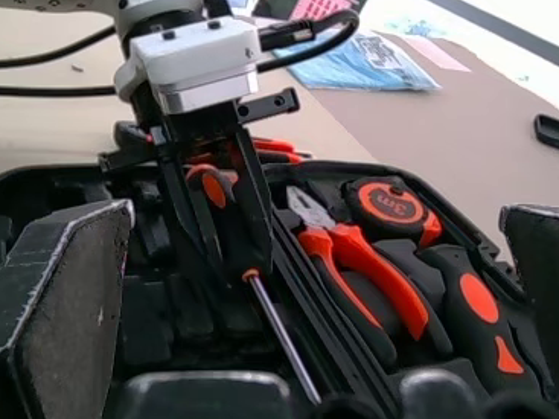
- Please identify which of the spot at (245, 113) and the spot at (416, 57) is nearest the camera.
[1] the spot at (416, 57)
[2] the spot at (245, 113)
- [2] the spot at (245, 113)
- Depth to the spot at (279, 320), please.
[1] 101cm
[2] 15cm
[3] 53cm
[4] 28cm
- [4] 28cm
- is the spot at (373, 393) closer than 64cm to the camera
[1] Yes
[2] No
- [1] Yes
